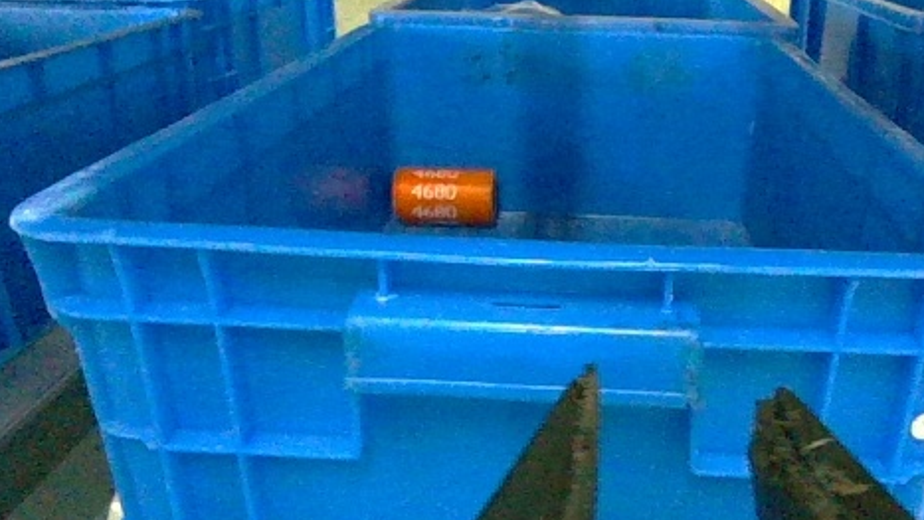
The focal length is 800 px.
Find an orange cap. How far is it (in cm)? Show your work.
Pixel: (432, 198)
Endpoints: (392, 195), (495, 198)
Span in the image = √((495 - 392)² + (198 - 195)²) = 103 px
Real span ≈ 7.6 cm
Distance from the camera = focal length × real span / span in the image = 800 × 7.6 / 103 = 59.0 cm
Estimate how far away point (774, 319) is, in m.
0.236
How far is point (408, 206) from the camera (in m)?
0.588
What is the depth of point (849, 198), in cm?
39.4
